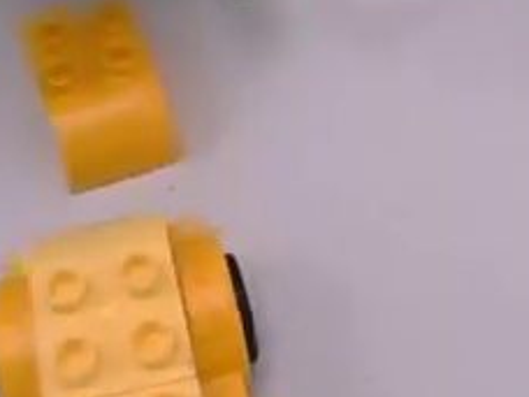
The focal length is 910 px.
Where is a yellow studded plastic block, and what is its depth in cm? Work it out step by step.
Pixel: (89, 56)
Opposite edges: (76, 12), (129, 178)
Size in pixels = sqrt((129 - 76)^2 + (178 - 12)^2) = 174 px
Real size ≈ 5.2 cm
Depth = focal length * real size / size in pixels = 910 * 5.2 / 174 = 27.2 cm
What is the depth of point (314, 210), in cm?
24.9
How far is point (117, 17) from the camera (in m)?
0.268
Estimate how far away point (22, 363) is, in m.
0.194
